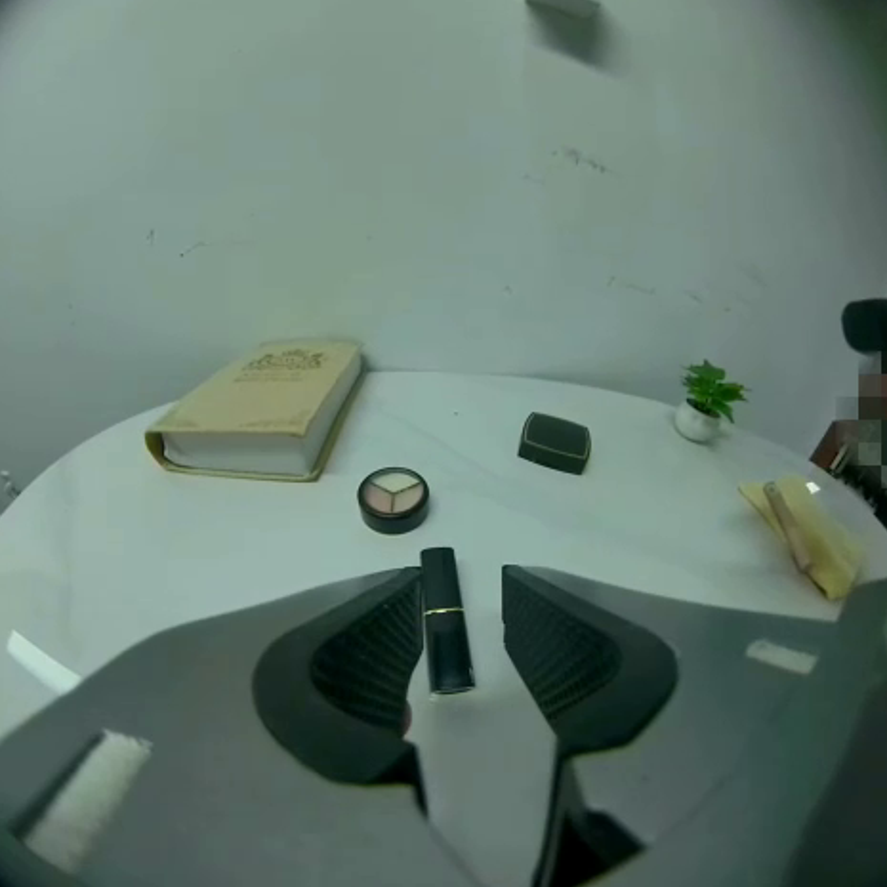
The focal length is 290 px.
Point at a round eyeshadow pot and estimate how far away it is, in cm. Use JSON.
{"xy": [393, 496], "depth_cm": 19.1}
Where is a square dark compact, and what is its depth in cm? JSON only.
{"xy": [552, 441], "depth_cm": 26.5}
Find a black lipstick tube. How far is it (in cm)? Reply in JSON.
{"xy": [449, 662], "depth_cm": 10.8}
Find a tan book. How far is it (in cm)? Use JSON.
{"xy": [268, 414], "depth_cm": 20.2}
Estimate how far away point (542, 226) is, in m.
0.322
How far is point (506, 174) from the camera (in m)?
0.281
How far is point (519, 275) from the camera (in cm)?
35.6
